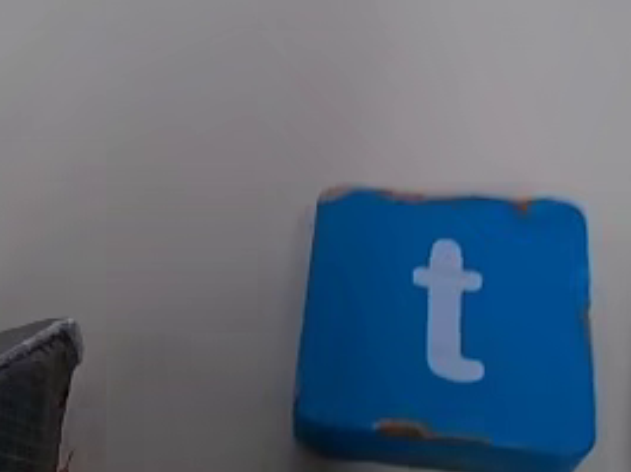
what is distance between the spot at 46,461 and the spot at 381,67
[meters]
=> 0.082 m
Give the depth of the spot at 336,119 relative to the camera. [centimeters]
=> 13.5 cm
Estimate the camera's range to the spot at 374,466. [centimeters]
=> 10.6 cm
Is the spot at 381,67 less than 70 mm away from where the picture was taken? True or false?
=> false
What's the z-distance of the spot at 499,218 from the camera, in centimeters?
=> 11.2 cm
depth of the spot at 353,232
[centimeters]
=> 11.0 cm
